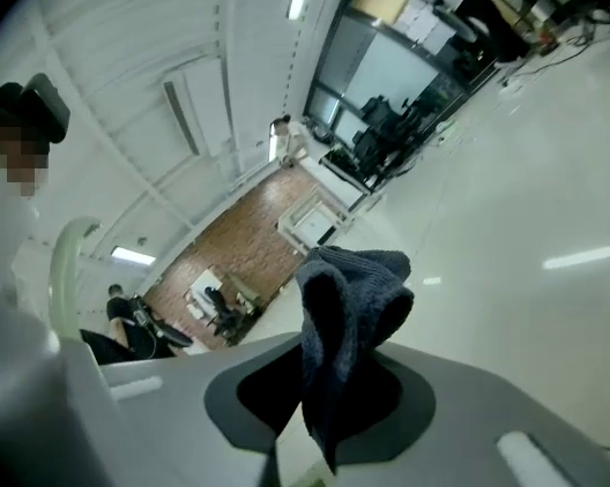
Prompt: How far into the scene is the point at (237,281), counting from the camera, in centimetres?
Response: around 367.5 centimetres

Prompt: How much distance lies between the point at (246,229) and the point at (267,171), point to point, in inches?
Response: around 69.4 inches

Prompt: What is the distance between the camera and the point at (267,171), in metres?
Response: around 4.710 metres

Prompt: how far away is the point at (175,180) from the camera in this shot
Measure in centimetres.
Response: around 275.9 centimetres

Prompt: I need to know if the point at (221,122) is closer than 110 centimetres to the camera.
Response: no

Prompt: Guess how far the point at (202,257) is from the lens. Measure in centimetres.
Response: around 383.3 centimetres

